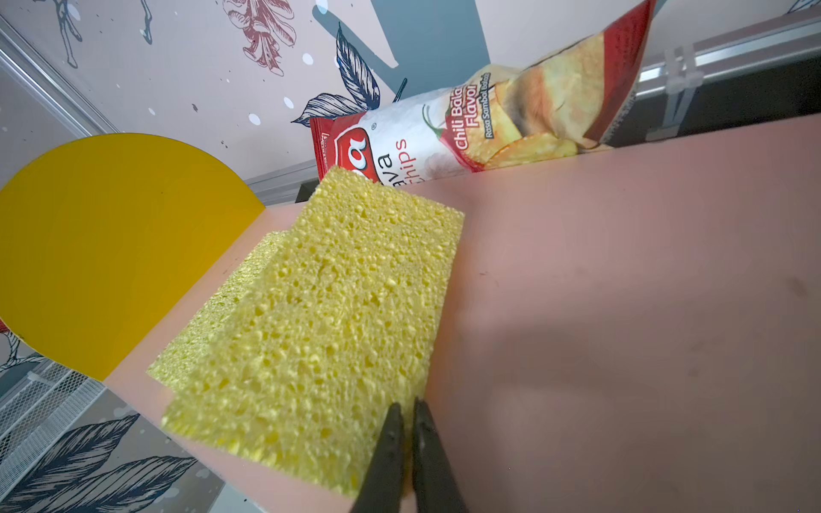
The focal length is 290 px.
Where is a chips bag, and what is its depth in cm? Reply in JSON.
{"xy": [545, 113], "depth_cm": 16.1}
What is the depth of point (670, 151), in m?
0.145
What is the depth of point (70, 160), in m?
0.215
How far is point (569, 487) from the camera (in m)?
0.080
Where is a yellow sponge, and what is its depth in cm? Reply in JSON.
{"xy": [323, 348], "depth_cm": 9.9}
